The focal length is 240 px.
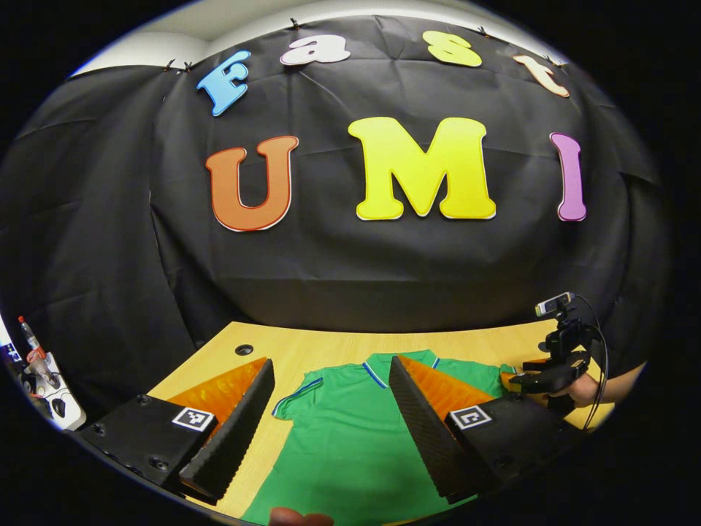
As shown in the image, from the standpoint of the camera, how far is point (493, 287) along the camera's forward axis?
0.52 m

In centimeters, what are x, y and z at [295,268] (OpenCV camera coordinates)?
(-14.3, 1.6, 59.3)

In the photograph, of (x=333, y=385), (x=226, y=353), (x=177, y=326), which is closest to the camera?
(x=333, y=385)

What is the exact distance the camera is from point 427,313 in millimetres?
570

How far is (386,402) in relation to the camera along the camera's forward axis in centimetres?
36.1

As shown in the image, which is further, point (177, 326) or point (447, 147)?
point (177, 326)

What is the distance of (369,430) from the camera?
0.29 m

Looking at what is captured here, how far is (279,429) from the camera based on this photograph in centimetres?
29.3

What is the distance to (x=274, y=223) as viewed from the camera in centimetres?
57.7

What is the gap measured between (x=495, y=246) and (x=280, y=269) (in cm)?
55.3

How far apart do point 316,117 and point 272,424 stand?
0.78 meters

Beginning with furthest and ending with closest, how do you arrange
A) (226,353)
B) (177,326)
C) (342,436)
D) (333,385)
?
1. (177,326)
2. (226,353)
3. (333,385)
4. (342,436)

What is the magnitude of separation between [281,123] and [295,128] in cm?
5.2

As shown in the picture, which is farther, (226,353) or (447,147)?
(226,353)

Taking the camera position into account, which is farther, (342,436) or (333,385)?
(333,385)

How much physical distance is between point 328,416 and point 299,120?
0.77m

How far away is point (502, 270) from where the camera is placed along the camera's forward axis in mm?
502

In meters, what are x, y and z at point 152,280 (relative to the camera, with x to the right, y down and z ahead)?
(-0.670, 0.062, 0.581)

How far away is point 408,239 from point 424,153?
0.764ft

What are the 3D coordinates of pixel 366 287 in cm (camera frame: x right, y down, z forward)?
(4.1, 6.8, 57.2)

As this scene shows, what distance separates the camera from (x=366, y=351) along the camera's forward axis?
1.729ft

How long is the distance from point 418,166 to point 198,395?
0.56m

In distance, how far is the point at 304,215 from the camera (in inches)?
21.98
